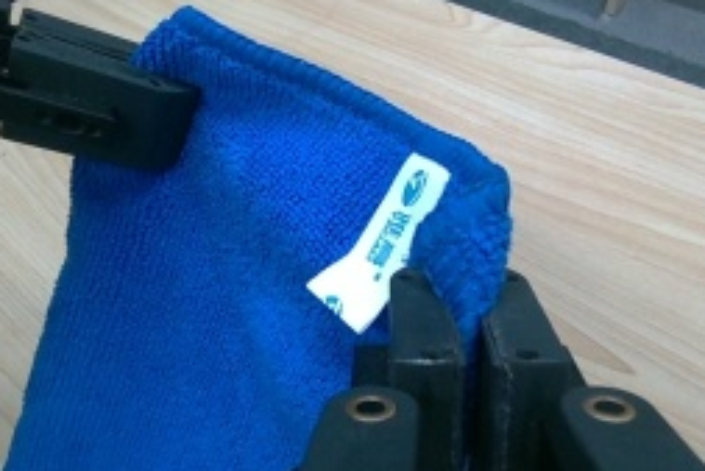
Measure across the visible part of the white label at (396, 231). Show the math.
Actual span: about 3.0 cm
Edges: (334, 311), (445, 170)
Span in the image = sqrt((445 - 334)^2 + (311 - 170)^2) = 179 px
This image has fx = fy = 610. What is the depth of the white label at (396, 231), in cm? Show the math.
Distance from the camera = focal length * actual span / span in the image = 610 * 3.0 / 179 = 10.2 cm
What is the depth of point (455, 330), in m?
0.083
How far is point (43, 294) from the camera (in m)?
0.277
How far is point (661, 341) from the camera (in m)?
0.245
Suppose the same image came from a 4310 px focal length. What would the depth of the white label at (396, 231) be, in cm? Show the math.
Distance from the camera = focal length * actual span / span in the image = 4310 * 3.0 / 179 = 72.2 cm
